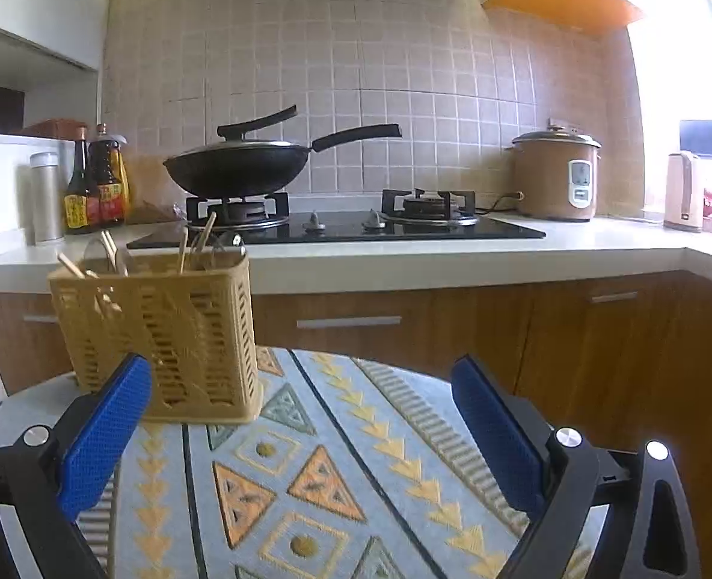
What's the depth of the surface at (552, 62) in this frame?
Options: 177.5 centimeters | 97.6 centimeters
-> 97.6 centimeters
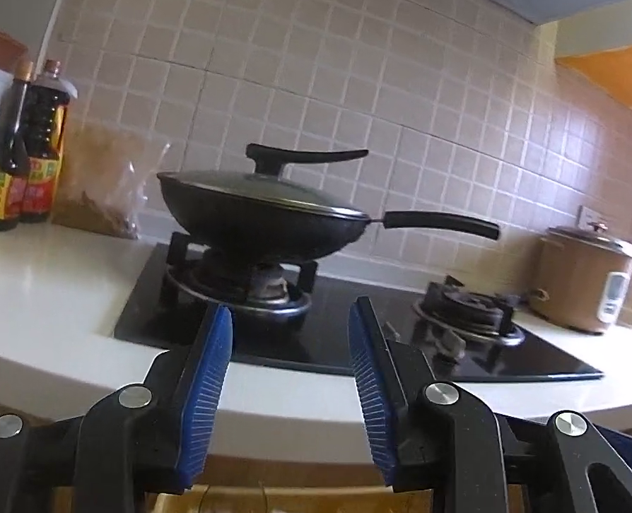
What's the depth of the surface at (24, 259) in this frame?
Options: 30.8 centimeters | 47.9 centimeters | 19.8 centimeters | 74.5 centimeters
-> 47.9 centimeters
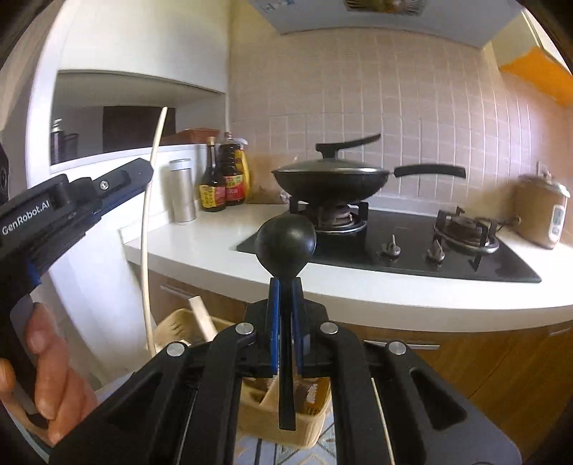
What's the depth of the surface at (327, 188) in this frame?
Options: 93.8 centimeters | 46.2 centimeters | 190.8 centimeters
-> 46.2 centimeters
